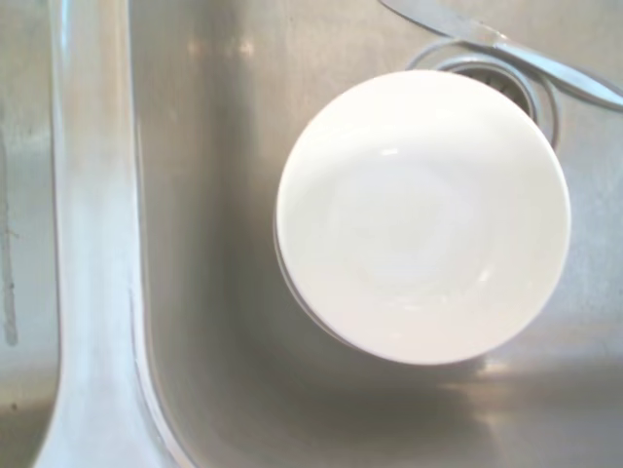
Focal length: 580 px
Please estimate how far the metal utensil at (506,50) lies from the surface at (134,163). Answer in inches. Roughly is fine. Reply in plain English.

Just about 12 inches.

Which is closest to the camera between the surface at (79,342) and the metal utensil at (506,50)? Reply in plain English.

The surface at (79,342).

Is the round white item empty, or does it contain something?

The round white item is empty.

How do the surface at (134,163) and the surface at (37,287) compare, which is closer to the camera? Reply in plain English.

The surface at (134,163) is closest.

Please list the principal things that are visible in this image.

White dishware, a knife, a sink and a drain

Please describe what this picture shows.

The picture shows round white dishware in a stainless steel sink, partly covering the drain, with a metal knife lying nearby.

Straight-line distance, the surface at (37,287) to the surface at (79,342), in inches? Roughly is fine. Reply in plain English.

They're about 9 inches apart.

